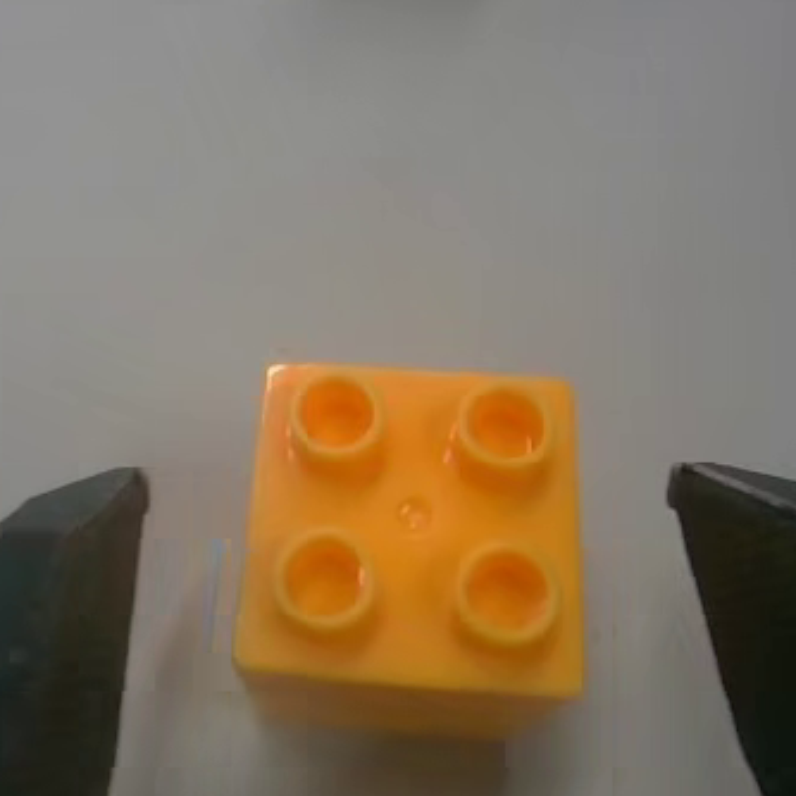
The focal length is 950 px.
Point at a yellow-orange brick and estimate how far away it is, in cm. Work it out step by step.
Location: (411, 601)
Edges: (250, 541), (578, 561)
Size in the image = sqrt((578 - 250)**2 + (561 - 541)**2) = 329 px
Actual size ~ 3.1 cm
Depth = focal length * actual size / size in the image = 950 * 3.1 / 329 = 9.0 cm
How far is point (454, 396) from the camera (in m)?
0.10
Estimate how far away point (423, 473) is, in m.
0.09
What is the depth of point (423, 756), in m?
0.11
